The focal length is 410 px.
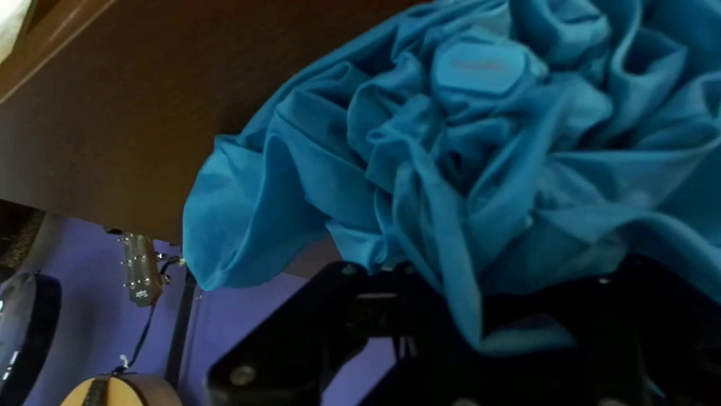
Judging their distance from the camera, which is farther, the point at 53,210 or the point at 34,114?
the point at 53,210

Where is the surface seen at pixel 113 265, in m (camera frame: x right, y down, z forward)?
(-0.529, 0.126, 0.875)

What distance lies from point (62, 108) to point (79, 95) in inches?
0.60

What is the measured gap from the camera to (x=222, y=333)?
0.665 metres

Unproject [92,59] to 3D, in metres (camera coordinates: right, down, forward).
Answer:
(-0.097, -0.052, 0.148)

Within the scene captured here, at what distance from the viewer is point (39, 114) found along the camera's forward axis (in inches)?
6.98

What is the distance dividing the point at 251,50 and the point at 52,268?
1185 mm

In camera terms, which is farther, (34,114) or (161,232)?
(161,232)

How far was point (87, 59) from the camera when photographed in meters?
0.148

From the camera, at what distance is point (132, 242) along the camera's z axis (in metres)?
0.670

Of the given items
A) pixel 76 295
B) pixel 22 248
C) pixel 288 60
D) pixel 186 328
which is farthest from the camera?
pixel 22 248

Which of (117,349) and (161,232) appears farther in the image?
(117,349)

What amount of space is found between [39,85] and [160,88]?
4.6cm

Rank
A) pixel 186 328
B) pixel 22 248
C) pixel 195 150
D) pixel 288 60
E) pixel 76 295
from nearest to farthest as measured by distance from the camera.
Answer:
pixel 288 60 < pixel 195 150 < pixel 186 328 < pixel 76 295 < pixel 22 248

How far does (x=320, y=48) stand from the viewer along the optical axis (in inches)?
5.59

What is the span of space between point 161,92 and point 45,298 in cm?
90.0

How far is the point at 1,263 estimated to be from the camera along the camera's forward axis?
1108 millimetres

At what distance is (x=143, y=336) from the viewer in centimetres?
66.5

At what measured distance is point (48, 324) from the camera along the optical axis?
81.4 centimetres

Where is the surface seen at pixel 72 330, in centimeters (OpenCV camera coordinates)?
(-61.6, 26.5, 87.6)

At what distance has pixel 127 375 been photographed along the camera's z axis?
2.030 feet

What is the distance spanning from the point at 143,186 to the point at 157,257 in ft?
1.584

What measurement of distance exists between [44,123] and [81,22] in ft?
0.243
